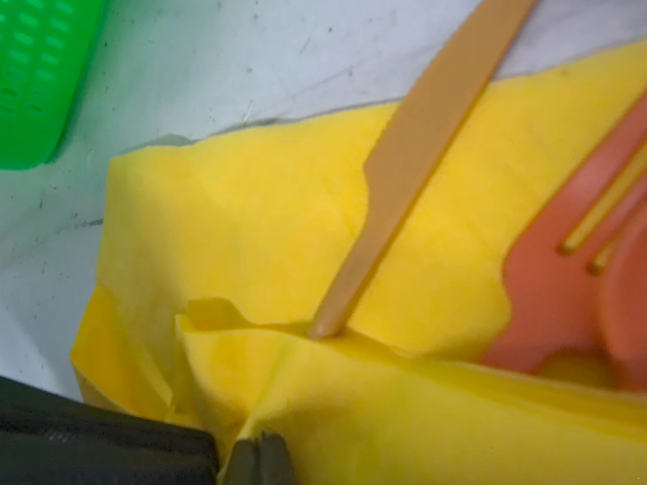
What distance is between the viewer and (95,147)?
0.540 ft

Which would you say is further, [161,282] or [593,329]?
[161,282]

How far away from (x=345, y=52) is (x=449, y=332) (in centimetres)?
6.7

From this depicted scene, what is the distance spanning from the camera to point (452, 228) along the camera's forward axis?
8.4cm

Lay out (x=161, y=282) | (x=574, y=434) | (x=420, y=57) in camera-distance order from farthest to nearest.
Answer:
(x=161, y=282) > (x=420, y=57) > (x=574, y=434)

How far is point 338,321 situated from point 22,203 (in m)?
0.216

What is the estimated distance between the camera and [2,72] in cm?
14.4

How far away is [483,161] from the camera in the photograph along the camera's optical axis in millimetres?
82

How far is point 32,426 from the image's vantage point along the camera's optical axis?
8.8cm

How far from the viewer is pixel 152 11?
0.497ft

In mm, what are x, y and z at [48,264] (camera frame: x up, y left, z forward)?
(-11, 141, 179)

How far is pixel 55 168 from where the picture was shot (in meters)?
0.186

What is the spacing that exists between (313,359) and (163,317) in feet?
0.202

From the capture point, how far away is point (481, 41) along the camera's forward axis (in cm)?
8.5

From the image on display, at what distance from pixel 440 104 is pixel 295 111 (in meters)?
0.039

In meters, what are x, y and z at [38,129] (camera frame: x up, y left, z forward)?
(0.050, 0.136, 0.165)

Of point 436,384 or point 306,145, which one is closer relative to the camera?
point 436,384

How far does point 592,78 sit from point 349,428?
0.249 feet

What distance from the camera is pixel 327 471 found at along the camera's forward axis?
0.089 m

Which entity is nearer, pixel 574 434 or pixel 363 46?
pixel 574 434

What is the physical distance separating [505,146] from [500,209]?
1.1 centimetres

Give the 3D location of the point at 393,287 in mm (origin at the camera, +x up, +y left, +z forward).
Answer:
(-9, -14, 88)

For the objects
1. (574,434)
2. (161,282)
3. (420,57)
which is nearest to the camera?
(574,434)
